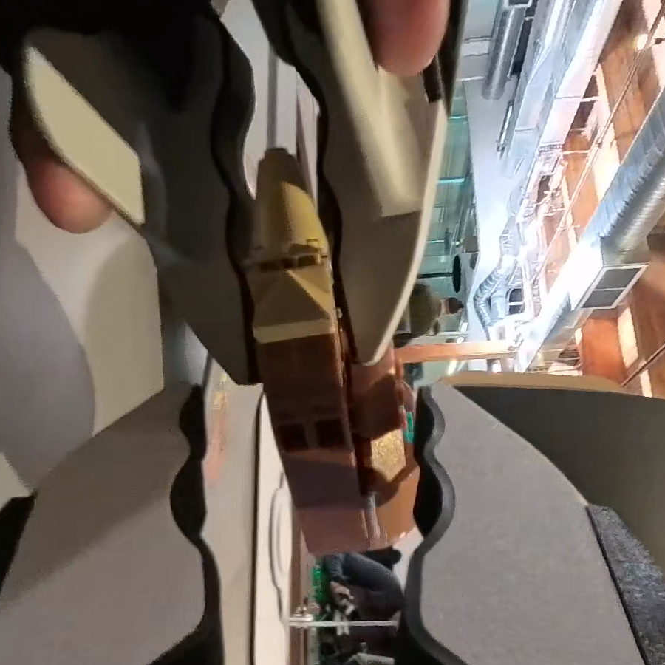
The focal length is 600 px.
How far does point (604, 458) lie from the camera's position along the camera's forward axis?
59.0cm

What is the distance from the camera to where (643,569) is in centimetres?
8.0

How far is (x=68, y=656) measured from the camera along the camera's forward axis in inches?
2.44

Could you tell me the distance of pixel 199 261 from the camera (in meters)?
0.134

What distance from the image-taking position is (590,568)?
79 mm

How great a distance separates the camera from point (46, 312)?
0.172 metres

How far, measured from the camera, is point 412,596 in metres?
0.073
